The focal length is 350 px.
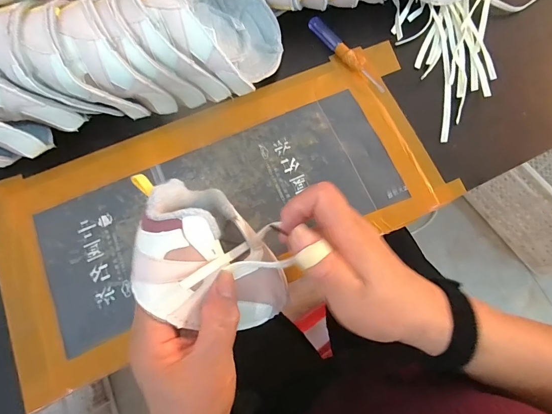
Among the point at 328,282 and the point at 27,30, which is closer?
the point at 328,282

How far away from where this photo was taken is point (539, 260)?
40.59 inches

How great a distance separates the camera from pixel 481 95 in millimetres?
366

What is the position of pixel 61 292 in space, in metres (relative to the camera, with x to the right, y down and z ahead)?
(-0.197, 0.077, 0.346)

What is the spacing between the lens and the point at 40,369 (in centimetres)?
33.4

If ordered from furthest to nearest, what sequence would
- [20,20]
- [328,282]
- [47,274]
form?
[47,274] > [20,20] > [328,282]

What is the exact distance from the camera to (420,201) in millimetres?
348

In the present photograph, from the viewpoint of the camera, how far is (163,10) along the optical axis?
300mm

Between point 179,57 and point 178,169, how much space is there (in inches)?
4.48

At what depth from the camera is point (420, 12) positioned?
0.399m

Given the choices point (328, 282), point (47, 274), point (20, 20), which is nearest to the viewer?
point (328, 282)

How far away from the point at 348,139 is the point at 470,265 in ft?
2.932

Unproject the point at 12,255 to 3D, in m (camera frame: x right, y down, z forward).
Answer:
(-0.251, 0.044, 0.358)

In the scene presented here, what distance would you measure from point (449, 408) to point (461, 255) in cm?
93.4

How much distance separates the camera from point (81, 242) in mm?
357

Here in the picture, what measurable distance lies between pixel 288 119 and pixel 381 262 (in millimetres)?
204

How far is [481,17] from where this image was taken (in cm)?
38.8

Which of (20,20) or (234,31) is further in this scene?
(234,31)

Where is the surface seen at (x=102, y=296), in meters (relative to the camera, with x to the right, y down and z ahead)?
(-0.160, 0.081, 0.344)

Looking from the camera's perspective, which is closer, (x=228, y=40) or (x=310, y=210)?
(x=310, y=210)

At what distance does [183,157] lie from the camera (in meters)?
0.371

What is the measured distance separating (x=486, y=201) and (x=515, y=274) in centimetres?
23.4
